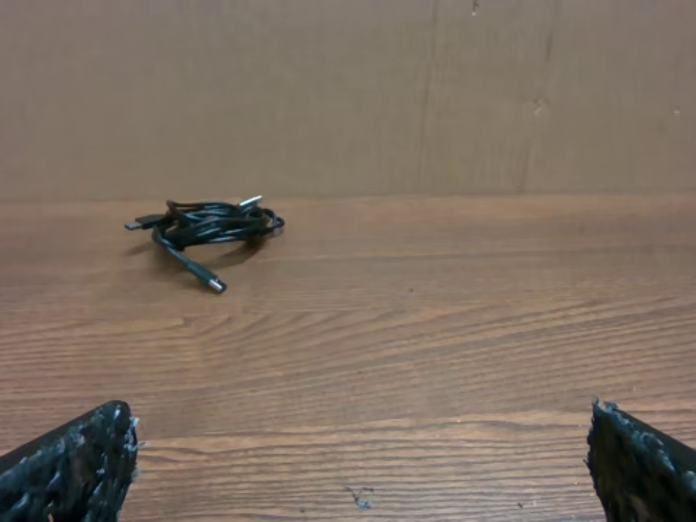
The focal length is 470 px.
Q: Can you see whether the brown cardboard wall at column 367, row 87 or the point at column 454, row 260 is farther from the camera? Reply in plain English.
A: the brown cardboard wall at column 367, row 87
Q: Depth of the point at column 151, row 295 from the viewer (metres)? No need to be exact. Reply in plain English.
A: It's roughly 0.42 m from the lens.
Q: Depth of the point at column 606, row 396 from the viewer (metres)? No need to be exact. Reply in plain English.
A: Estimated at 0.32 m.
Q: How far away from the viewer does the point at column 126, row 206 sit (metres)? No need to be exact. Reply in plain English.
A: That's 0.59 m.
